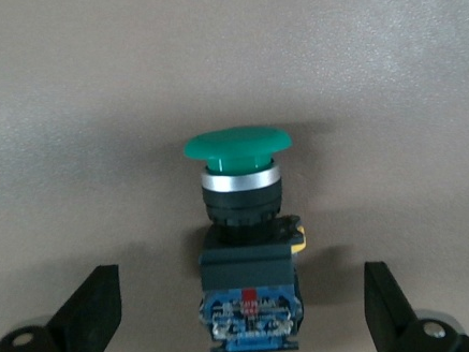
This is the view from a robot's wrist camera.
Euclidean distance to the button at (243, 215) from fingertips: 28 millimeters.
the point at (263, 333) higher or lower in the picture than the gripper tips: Lower.
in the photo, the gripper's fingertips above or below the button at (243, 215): Below.
